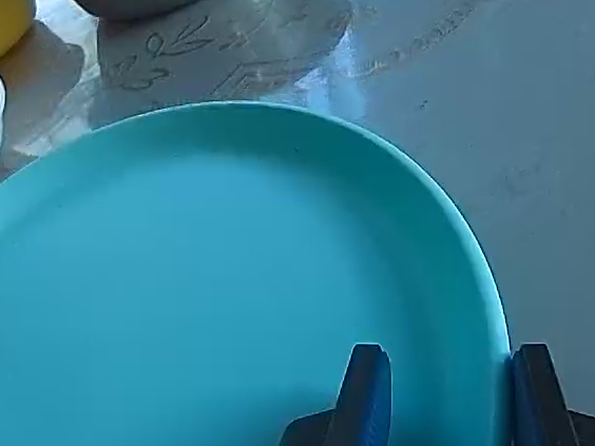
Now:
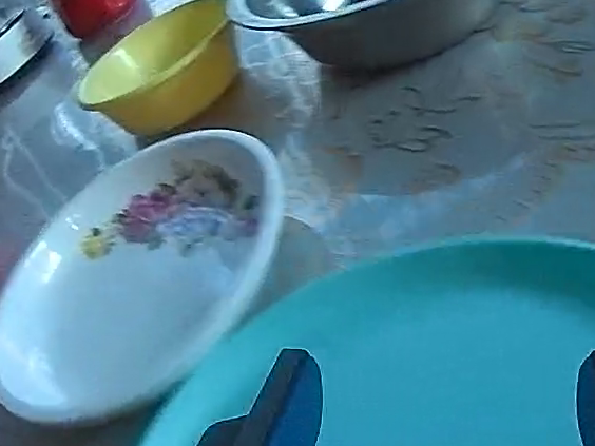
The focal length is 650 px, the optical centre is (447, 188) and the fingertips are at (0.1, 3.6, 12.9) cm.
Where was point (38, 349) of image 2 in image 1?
out of view
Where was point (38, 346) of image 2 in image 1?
out of view
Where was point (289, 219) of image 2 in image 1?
[12, 151]
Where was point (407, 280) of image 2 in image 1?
[59, 171]
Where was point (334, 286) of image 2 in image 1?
[10, 186]
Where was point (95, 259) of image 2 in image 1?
out of view
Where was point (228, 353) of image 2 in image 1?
out of view
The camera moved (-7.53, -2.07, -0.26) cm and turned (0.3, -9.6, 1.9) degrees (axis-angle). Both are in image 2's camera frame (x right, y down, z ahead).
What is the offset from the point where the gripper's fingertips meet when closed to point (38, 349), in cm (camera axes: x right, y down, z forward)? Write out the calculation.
Match in image 1: out of view, so can't triangulate
Depth by eye: about 22.9 cm
Right of the camera: about -17.3 cm
Down from the camera: about 6.8 cm
From the fingertips = (right, down, depth) - fingertips = (-17.3, 6.8, 22.9) - (0.1, 3.6, 12.9) = (-17.4, 3.2, 10.0) cm
If I closed now, would that point be between the fingertips? no
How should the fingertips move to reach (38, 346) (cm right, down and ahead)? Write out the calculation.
Match in image 1: out of view, so can't triangulate
Depth by eye: about 22.9 cm
Right of the camera: about -17.3 cm
Down from the camera: about 6.7 cm
From the fingertips = (right, down, depth) - fingertips = (-17.3, 6.7, 22.9) - (0.1, 3.6, 12.9) = (-17.4, 3.1, 10.0) cm
If I closed now, would that point be between the fingertips? no
